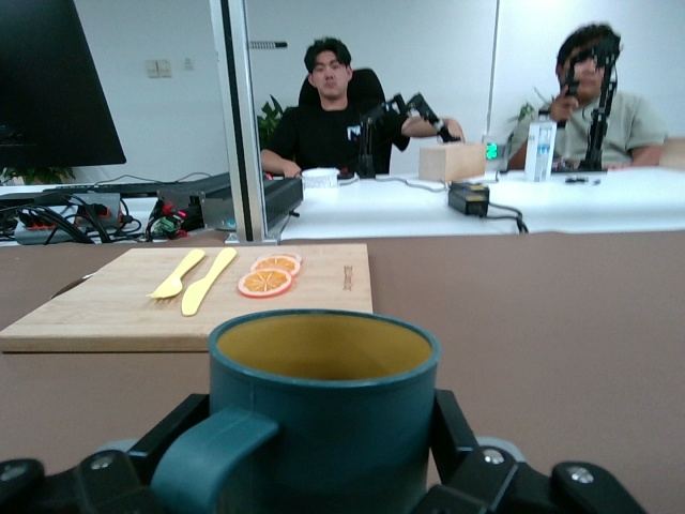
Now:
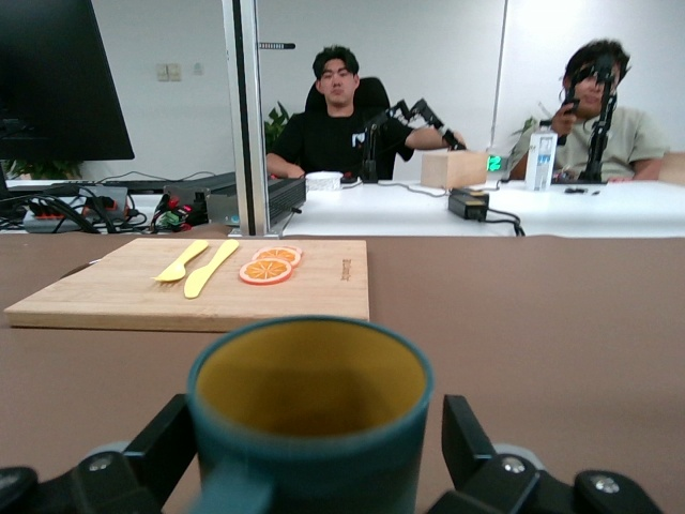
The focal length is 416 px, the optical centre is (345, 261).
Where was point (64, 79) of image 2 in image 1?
[50, 83]
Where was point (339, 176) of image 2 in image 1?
[336, 172]
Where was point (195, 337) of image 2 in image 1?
[194, 359]
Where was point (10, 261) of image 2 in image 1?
[1, 278]
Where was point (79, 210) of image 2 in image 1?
[71, 220]
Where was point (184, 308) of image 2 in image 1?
[182, 327]
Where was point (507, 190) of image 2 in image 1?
[507, 181]
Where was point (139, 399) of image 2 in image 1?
[139, 432]
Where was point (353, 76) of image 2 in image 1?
[346, 68]
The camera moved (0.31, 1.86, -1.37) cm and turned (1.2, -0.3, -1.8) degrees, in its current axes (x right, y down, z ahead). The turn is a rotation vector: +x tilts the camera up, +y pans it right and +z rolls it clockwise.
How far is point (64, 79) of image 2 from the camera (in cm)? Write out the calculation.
Same point in image 1: (50, 83)
Lens distortion: small
Without the rotation = (50, 83) rotated by (-1.2, 0.3, 1.8) degrees = (61, 85)
Disparity in y = 85 - 79 = 6 px, too small to triangulate
Estimated depth ~ 85.9 cm
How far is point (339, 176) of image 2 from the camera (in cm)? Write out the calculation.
Same point in image 1: (336, 172)
Lens distortion: small
Without the rotation = (336, 172) rotated by (-1.2, 0.3, 1.8) degrees = (341, 181)
Disparity in y = 181 - 176 = 5 px, too small to triangulate
Estimated depth ~ 115.0 cm
